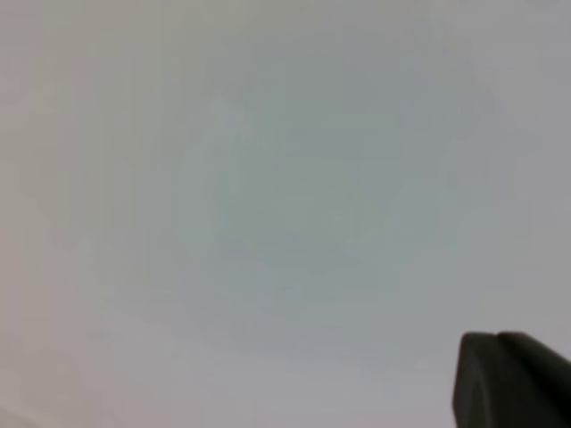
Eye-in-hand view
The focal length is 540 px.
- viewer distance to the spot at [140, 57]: 14.8in
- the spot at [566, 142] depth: 13.6in
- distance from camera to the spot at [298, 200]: 15.1in
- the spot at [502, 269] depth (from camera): 14.8in
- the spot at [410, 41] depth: 13.4in
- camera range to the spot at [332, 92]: 14.0in
